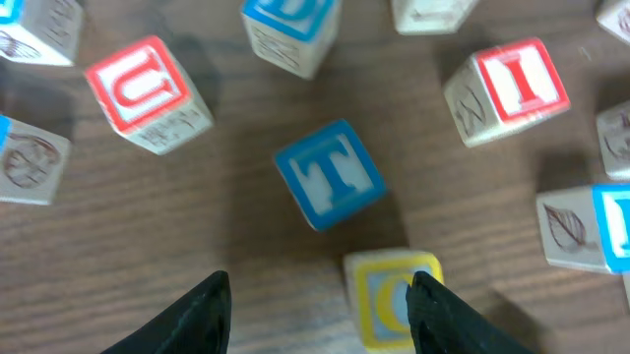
> A person stands across from the camera looking straight at it. To that person, is the pale wooden cube at pixel (33, 148) on the left or right side of the block at pixel (158, 114)?
Right
> If you flipped this picture across its vertical axis, on which side of the pale wooden cube at pixel (33, 148) would the block at pixel (158, 114) be: left or right?
Left
